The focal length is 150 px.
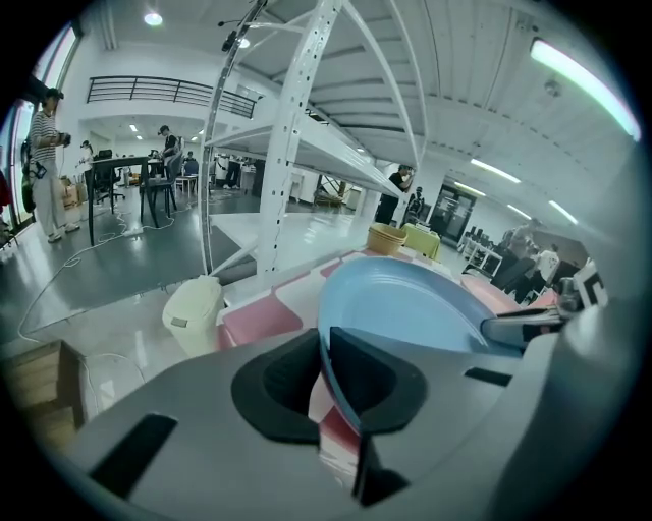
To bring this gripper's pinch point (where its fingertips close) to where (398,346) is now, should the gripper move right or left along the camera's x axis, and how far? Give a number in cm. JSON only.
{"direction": "right", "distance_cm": 3.5}

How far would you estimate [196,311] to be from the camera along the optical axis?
47.6 centimetres

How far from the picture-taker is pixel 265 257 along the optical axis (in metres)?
0.34

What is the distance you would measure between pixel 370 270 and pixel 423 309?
0.09 metres

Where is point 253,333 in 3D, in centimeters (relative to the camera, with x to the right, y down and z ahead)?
(-7.0, 7.8, 13.5)

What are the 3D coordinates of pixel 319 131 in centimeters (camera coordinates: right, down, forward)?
(-1.0, -27.2, 28.4)

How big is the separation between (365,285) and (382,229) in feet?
1.47

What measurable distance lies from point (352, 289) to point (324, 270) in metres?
0.12

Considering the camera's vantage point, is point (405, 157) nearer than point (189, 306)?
No

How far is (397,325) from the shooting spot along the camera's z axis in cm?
15.6

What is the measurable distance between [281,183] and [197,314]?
1.894ft

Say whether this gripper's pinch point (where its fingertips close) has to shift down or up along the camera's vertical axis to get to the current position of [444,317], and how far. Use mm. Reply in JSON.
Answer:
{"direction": "down", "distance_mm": 30}

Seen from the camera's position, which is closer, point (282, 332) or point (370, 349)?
point (370, 349)

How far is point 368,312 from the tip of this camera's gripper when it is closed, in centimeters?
6.0

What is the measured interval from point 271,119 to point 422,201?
16.655ft

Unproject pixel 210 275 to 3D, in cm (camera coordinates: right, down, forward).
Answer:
(-58.9, 10.5, 68.8)

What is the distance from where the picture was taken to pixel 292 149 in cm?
26.0

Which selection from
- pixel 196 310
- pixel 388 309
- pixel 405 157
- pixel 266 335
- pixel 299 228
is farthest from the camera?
pixel 405 157

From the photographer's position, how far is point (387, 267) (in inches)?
7.90

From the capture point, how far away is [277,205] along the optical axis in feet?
0.98

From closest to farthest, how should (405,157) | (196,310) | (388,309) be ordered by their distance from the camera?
(388,309), (196,310), (405,157)

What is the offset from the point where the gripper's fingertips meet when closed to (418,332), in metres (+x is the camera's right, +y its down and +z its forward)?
(0.103, 0.038, 0.044)

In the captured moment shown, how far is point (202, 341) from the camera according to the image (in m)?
0.45

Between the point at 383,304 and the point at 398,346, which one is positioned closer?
the point at 398,346

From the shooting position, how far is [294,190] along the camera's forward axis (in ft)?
13.12

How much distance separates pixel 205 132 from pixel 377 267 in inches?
32.13

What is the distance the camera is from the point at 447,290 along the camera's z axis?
0.19m
